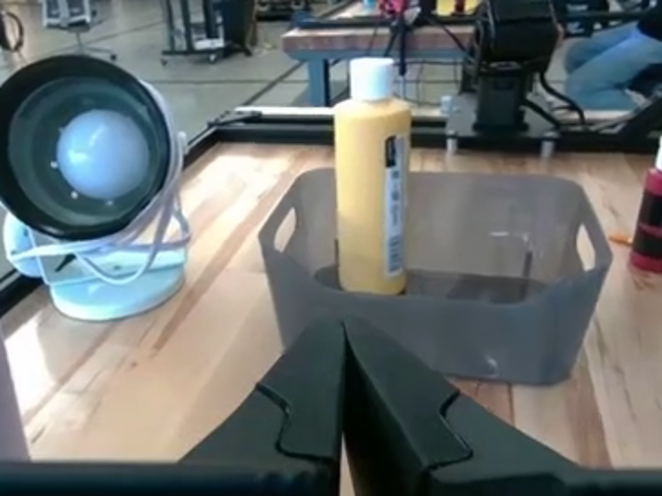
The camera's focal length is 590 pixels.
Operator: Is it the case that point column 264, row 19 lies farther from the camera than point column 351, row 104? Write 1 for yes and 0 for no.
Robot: 1
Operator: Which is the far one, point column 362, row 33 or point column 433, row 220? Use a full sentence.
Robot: Ranking point column 362, row 33 and point column 433, row 220 by depth, the farther comes out as point column 362, row 33.
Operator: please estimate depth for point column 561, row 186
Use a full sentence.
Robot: The scene depth at point column 561, row 186 is 41.4 cm.
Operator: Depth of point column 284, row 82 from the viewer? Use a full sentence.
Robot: The depth of point column 284, row 82 is 378.7 cm.
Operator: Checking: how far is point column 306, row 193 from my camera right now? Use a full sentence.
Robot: From the viewpoint of this photo, point column 306, row 193 is 44.8 cm away.
